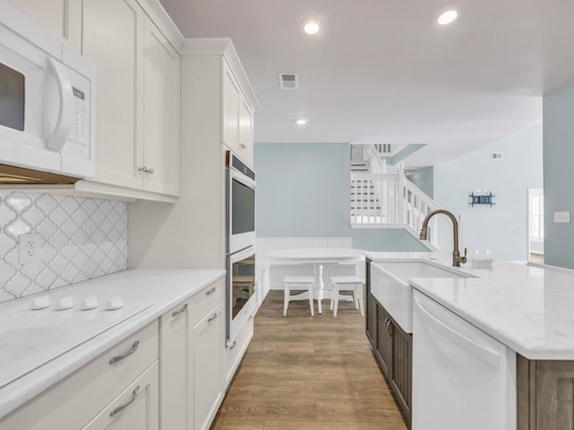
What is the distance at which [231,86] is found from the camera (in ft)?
6.88

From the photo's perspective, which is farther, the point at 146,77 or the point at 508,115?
the point at 508,115

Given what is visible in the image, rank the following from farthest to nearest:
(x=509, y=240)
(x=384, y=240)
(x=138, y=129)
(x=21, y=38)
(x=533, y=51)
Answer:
(x=509, y=240) > (x=384, y=240) > (x=533, y=51) > (x=138, y=129) > (x=21, y=38)

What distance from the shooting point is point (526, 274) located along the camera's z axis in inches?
60.4

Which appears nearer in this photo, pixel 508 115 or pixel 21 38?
pixel 21 38

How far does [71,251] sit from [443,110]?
397 centimetres

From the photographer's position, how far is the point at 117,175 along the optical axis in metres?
1.35

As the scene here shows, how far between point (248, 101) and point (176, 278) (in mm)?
1705

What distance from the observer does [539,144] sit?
6.70 metres

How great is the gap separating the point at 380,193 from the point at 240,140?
388 centimetres

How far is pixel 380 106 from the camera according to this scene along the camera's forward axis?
348 cm

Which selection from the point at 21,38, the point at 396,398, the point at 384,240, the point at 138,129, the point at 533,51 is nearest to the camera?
the point at 21,38

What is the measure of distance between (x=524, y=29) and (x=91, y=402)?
10.5 ft

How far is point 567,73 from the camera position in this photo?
2669mm

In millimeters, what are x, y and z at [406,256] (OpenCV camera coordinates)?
(1015, 351, 2415)

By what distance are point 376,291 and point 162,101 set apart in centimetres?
196

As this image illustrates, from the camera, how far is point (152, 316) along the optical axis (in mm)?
1071

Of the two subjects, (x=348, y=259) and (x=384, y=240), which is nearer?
(x=348, y=259)

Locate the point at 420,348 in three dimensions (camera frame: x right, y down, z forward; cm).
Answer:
(62, 62, 132)

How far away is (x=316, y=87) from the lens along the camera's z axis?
9.86 feet

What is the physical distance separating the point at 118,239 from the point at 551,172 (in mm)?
4300

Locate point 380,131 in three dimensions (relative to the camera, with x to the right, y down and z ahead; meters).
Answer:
(1.47, -1.31, 4.46)

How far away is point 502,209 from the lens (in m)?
6.74
